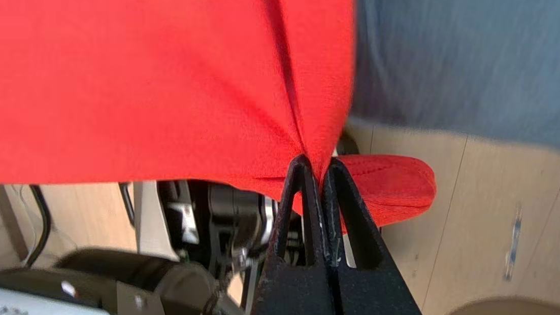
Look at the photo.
For my depth test, please say which of the spot at (532, 71) and the spot at (557, 139) is the farther object.
The spot at (557, 139).
Compared with the spot at (442, 108), is the spot at (192, 211) farther from the camera?
Yes.
What's the camera-distance offset of the spot at (488, 244) beyond the spot at (437, 19)?
55.8 cm.
What distance separates the spot at (533, 172) from the camera?
63.3 cm.
Estimate the true distance between the spot at (442, 108) and the spot at (557, 139).
6.7 cm.
